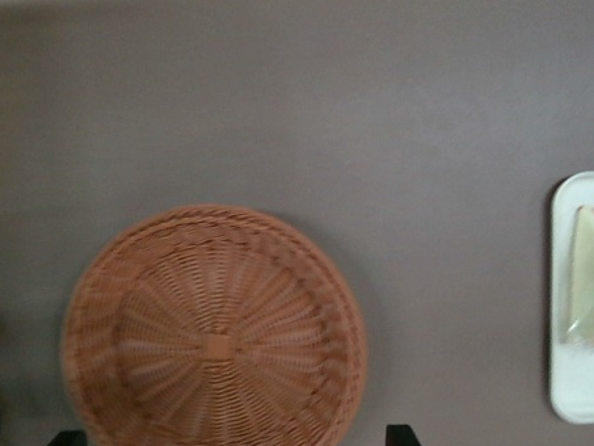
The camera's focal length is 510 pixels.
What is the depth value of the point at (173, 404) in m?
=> 0.527m
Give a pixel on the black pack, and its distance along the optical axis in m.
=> Not visible
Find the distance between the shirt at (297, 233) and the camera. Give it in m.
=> Not found
